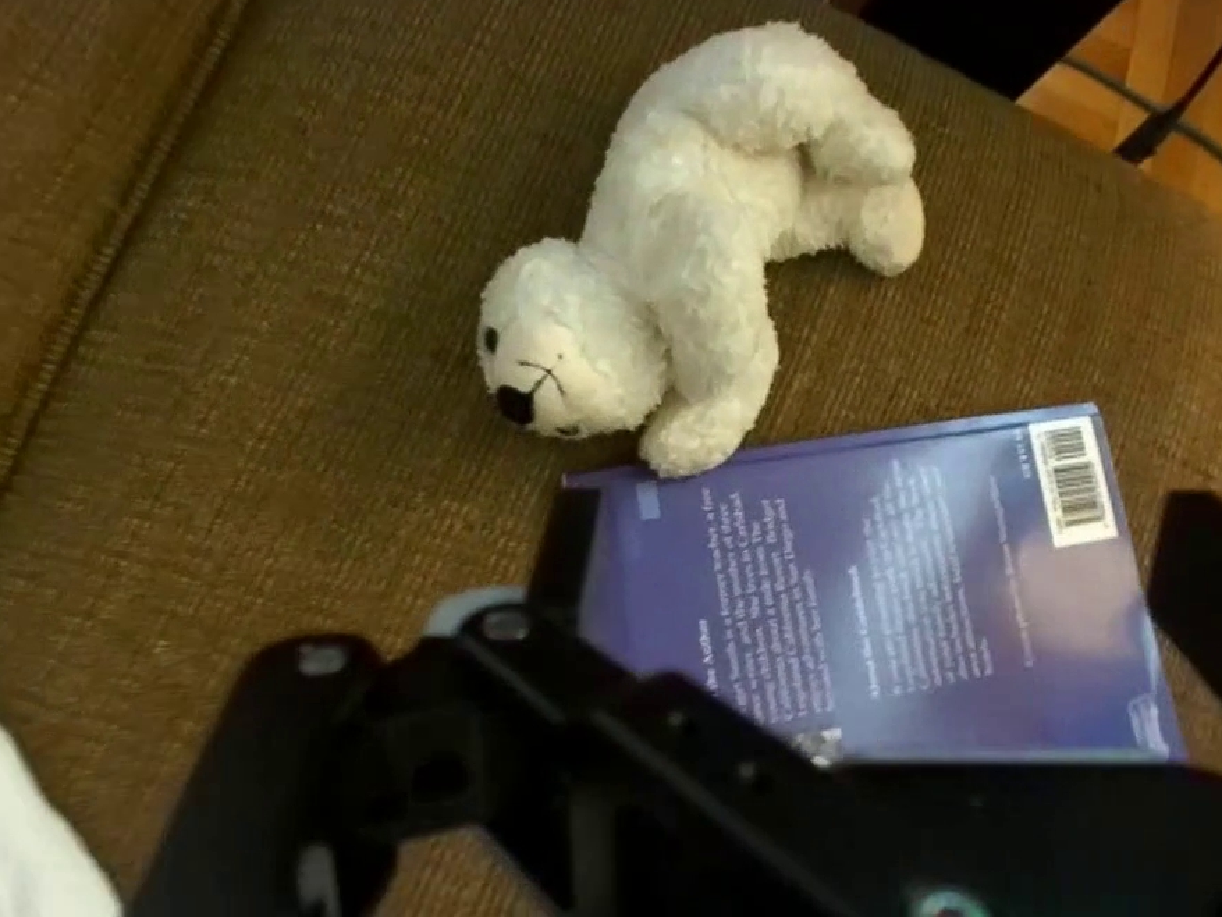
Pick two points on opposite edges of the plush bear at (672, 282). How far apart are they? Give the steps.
True size ≈ 17.1 cm
Opposite edges: (533, 430), (864, 82)
Size in pixels = √((864 − 533)² + (430 − 82)²) = 480 px
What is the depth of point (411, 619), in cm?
35.1
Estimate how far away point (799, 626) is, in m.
0.38
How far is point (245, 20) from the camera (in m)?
0.41
